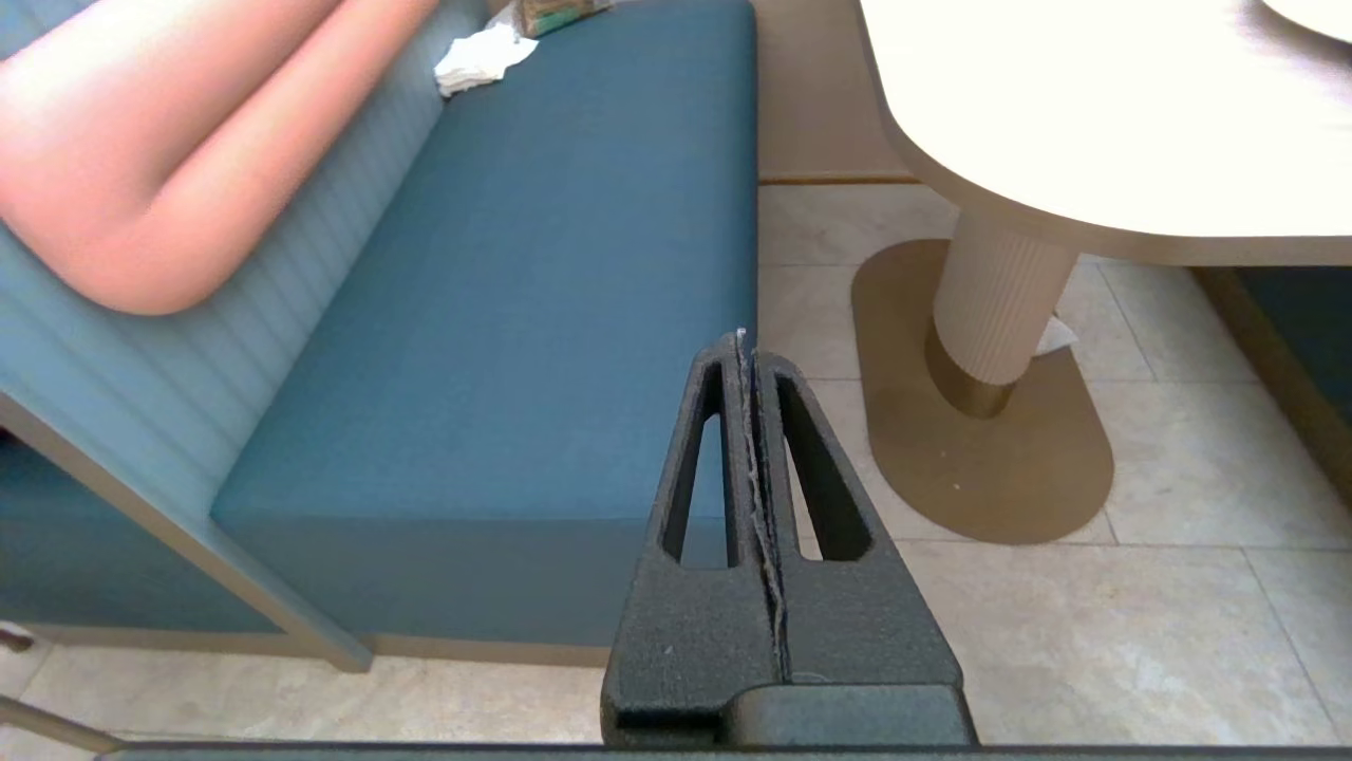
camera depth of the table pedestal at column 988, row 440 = 112 centimeters
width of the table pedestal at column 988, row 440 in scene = 39 centimeters
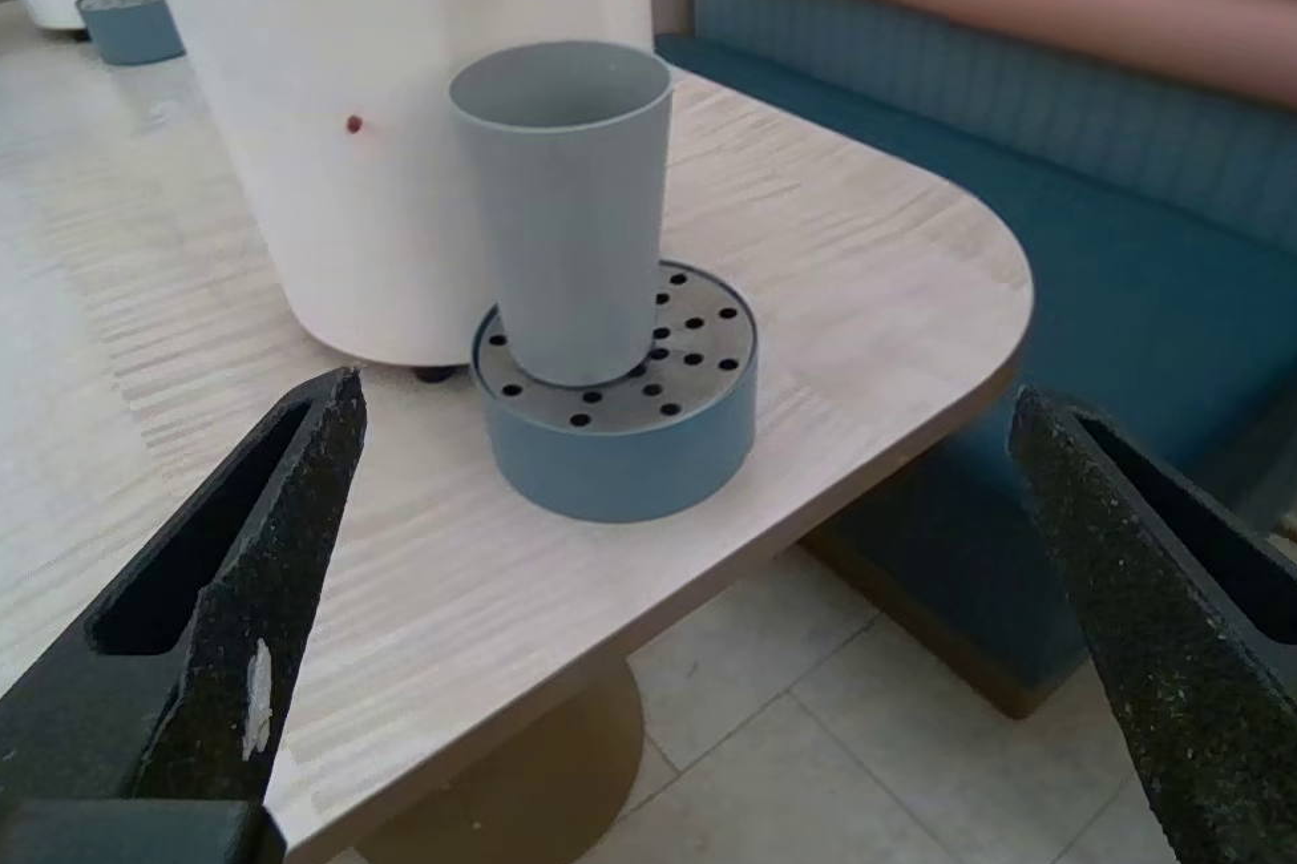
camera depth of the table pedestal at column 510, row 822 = 97 centimeters
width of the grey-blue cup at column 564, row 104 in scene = 6 centimeters
